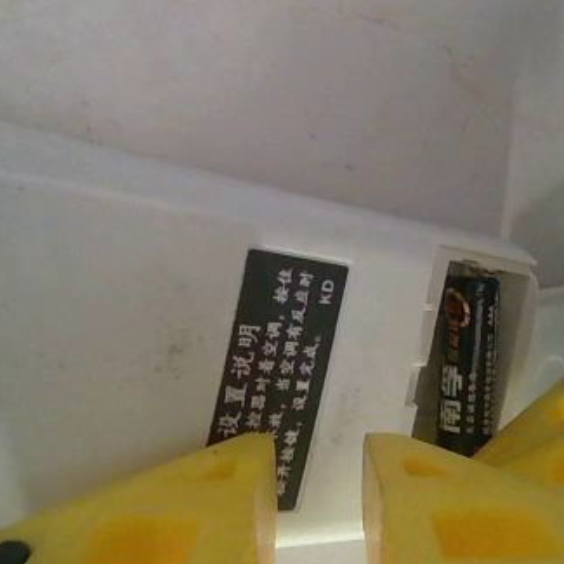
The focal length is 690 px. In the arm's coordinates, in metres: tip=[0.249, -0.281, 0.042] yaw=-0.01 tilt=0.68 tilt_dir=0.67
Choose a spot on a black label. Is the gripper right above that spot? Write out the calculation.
Black label: pixel (285, 320)
Where the gripper would land: (292, 450)
Error right in the image ≈ -0.001 m
Error up in the image ≈ 0.020 m
Image right, in the arm's axes = (cos(yaw), sin(yaw)) = (cos(-0.01), sin(-0.01)) = (1.000, -0.010)
Image up, in the arm's axes = (-sin(yaw), cos(yaw)) = (0.010, 1.000)
Move = error right × image right + error up × image up = -0.001 × (1.000, -0.010) + 0.020 × (0.010, 1.000) = (-0.001, 0.020) m
Goal = tip + move = (0.249, -0.281) + (-0.001, 0.020) = (0.248, -0.261) m
Length of the move = √((-0.001)² + 0.020²) = 0.02002 m
Lined up (within 0.02 m)? 0.02002 ≥ 0.02, so no
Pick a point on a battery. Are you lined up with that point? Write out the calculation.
Battery: pixel (467, 309)
Where the gripper would land: (292, 450)
Error right in the image ≈ 0.039 m
Error up in the image ≈ 0.016 m
Image right, in the arm's axes = (cos(yaw), sin(yaw)) = (cos(-0.01), sin(-0.01)) = (1.000, -0.010)
Image up, in the arm's axes = (-sin(yaw), cos(yaw)) = (0.010, 1.000)
Move = error right × image right + error up × image up = 0.039 × (1.000, -0.010) + 0.016 × (0.010, 1.000) = (0.039, 0.016) m
Goal = tip + move = (0.249, -0.281) + (0.039, 0.016) = (0.288, -0.265) m
Length of the move = √(0.039² + 0.016²) = 0.042 m
Lined up (within 0.02 m)? 0.042 ≥ 0.02, so no
